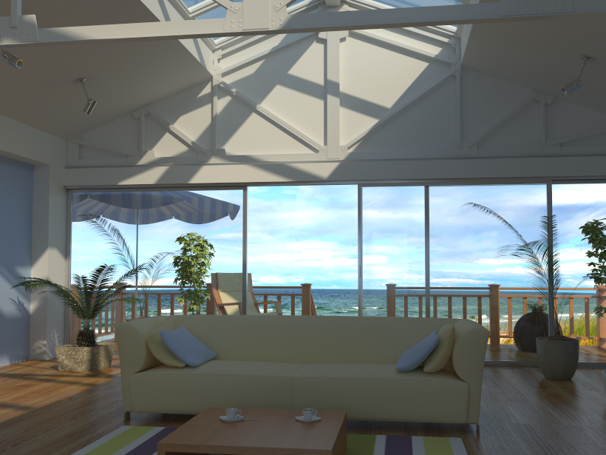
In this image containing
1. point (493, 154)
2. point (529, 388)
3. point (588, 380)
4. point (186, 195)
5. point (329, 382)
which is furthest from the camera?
point (186, 195)

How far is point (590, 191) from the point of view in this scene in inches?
275

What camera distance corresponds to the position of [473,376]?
3994 mm

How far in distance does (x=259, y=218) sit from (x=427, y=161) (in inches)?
282

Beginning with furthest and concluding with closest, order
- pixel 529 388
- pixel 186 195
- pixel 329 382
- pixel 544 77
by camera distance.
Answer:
1. pixel 186 195
2. pixel 544 77
3. pixel 529 388
4. pixel 329 382

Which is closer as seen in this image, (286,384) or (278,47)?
(286,384)

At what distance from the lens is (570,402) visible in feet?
16.2

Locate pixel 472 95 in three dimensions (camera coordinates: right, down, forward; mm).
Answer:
(1859, -1450, 7210)

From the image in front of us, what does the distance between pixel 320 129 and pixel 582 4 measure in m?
4.39

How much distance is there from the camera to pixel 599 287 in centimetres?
690

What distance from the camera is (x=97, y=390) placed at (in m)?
5.45

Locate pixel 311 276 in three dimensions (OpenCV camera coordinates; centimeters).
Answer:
(18, 104, 1388)

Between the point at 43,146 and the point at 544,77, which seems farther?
the point at 43,146

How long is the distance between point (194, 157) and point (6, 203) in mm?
2072

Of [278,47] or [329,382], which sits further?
[278,47]

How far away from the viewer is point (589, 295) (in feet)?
22.7

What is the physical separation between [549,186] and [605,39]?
78.0 inches

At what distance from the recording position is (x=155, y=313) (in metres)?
7.60

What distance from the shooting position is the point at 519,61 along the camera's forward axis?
648 cm

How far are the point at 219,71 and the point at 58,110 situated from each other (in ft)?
6.04

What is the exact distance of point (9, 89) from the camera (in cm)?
614

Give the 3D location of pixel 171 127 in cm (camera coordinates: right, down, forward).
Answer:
(-153, -116, 764)

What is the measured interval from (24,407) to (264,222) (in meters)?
9.34
